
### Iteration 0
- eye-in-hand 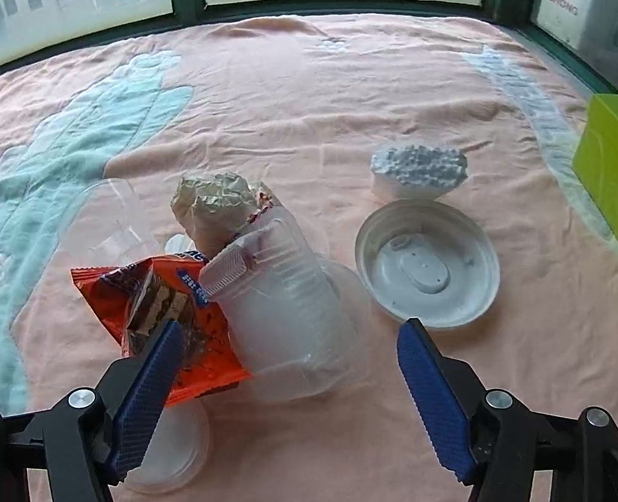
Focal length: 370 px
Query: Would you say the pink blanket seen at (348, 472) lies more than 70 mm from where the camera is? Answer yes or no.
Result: Yes.
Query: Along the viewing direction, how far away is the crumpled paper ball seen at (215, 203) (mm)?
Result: Around 186 mm.
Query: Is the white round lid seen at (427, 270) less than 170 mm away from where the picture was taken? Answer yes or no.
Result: No.

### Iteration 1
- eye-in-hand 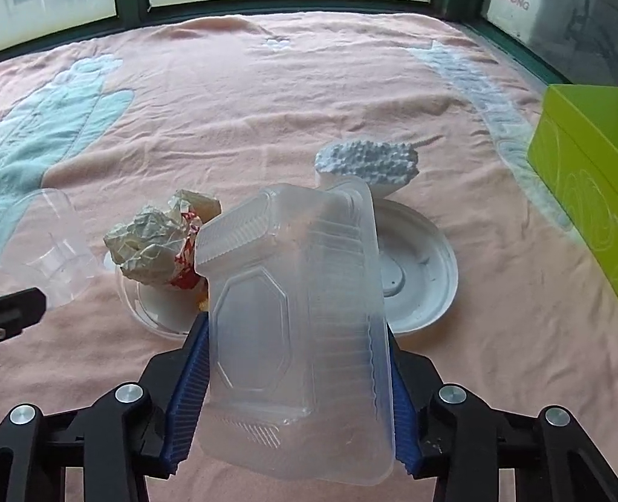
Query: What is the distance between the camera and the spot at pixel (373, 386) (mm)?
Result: Around 102 mm.
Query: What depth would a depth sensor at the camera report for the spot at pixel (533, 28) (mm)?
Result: Around 670 mm.
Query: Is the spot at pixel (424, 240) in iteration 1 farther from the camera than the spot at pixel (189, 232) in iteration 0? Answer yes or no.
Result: Yes.

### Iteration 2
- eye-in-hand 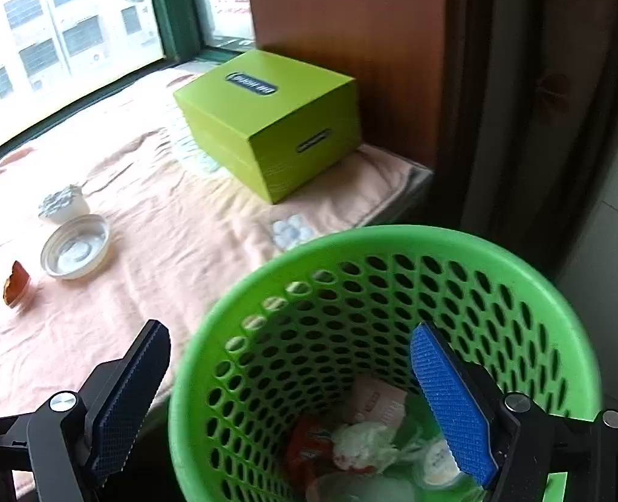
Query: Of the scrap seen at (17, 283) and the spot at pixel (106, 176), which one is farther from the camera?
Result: The spot at pixel (106, 176).
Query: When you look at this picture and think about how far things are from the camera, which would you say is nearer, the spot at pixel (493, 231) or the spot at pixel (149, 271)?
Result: The spot at pixel (149, 271).
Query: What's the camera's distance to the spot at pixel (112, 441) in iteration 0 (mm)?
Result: Around 63 mm.
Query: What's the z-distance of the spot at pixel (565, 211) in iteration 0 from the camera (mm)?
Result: Around 267 mm.

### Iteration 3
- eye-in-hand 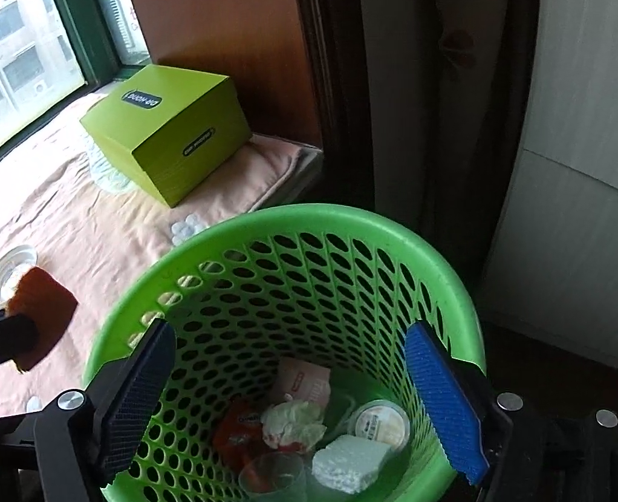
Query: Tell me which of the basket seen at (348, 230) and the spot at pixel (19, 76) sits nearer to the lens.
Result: The basket seen at (348, 230).

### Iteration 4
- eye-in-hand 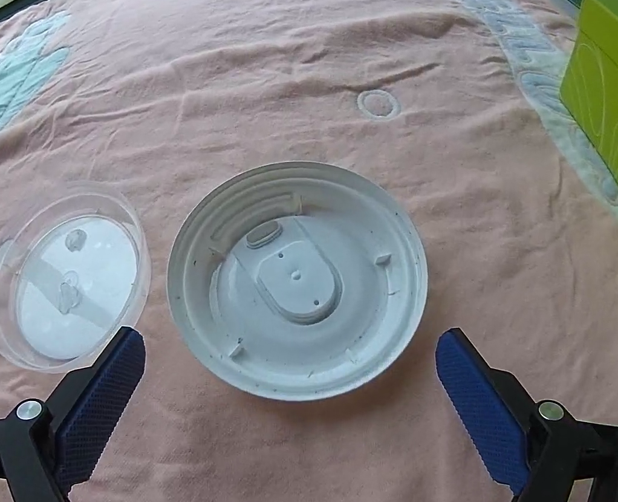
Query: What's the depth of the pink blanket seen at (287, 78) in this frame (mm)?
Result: Around 210 mm.

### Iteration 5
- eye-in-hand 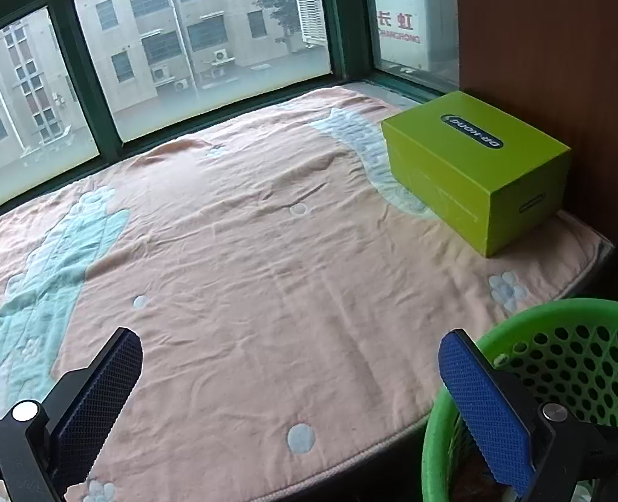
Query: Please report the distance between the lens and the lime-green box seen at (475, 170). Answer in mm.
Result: Around 340 mm.
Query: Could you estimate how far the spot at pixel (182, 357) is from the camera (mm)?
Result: Around 336 mm.
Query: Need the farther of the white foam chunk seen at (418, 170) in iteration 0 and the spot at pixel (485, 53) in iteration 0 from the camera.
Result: The spot at pixel (485, 53) in iteration 0.
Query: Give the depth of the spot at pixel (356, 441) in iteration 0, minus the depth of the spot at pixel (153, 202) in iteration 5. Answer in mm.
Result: -391 mm.
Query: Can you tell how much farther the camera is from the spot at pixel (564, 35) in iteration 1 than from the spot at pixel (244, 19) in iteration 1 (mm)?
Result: Around 217 mm.
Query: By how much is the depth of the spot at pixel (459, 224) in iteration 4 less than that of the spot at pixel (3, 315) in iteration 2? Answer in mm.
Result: 151 mm.
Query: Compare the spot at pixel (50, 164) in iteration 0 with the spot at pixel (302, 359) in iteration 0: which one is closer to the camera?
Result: The spot at pixel (302, 359) in iteration 0.
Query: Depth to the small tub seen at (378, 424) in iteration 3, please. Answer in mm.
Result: Around 333 mm.
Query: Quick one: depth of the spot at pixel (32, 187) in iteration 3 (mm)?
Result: Around 500 mm.
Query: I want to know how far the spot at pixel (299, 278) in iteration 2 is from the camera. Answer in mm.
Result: Around 298 mm.
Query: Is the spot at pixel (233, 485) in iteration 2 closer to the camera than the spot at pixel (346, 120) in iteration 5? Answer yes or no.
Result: Yes.
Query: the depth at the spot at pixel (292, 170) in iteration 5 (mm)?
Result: Around 555 mm.
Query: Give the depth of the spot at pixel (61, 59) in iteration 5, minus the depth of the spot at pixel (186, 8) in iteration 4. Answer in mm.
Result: 299 mm.
